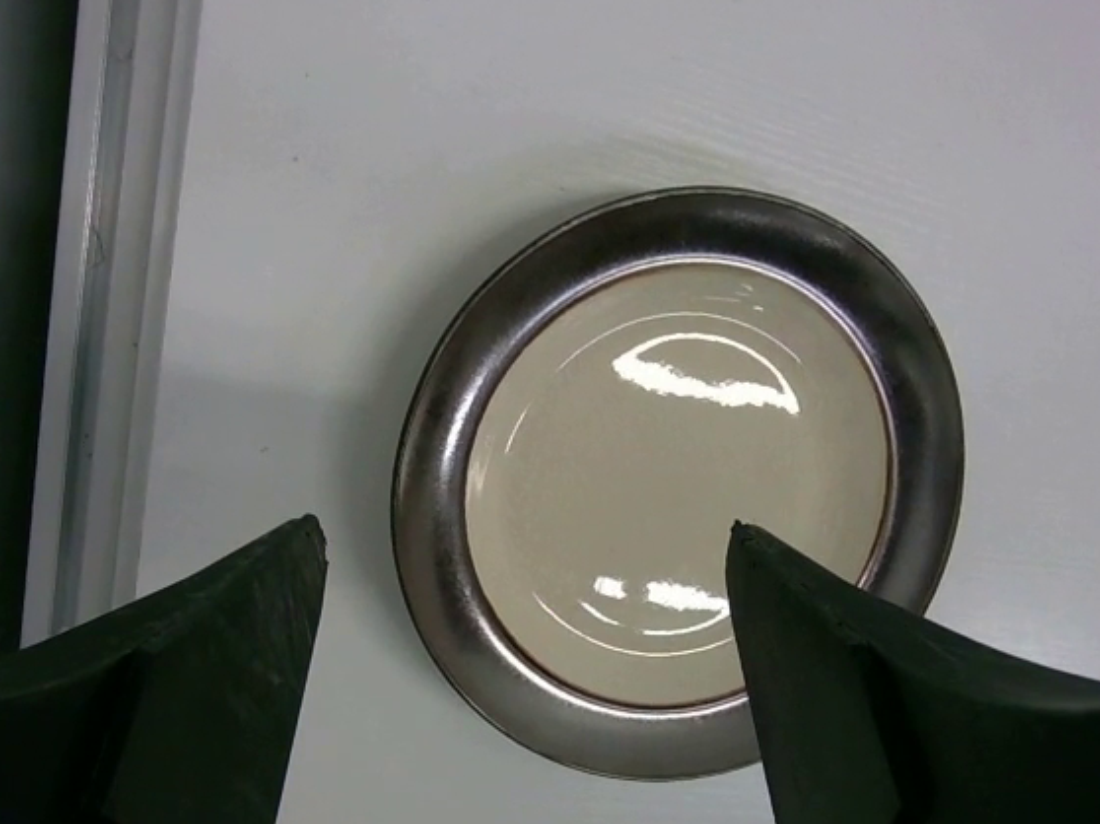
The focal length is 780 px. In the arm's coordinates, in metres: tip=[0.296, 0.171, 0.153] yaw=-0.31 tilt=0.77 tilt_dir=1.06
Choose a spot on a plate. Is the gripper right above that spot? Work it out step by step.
Plate: pixel (696, 361)
Where the gripper would land: (475, 457)
Offset right in the image ~ 0.085 m
Offset up in the image ~ 0.033 m
Image right, in the arm's axes = (cos(yaw), sin(yaw)) = (cos(-0.31), sin(-0.31)) = (0.952, -0.305)
Image up, in the arm's axes = (-sin(yaw), cos(yaw)) = (0.305, 0.952)
Move = offset right * image right + offset up * image up = 0.085 * (0.952, -0.305) + 0.033 * (0.305, 0.952) = (0.091, 0.005) m
Target = tip + move = (0.296, 0.171) + (0.091, 0.005) = (0.387, 0.176) m
Length of the move = sqrt(0.091**2 + 0.005**2) = 0.091 m
Lined up (within 0.02 m)? 0.091 >= 0.02, so no
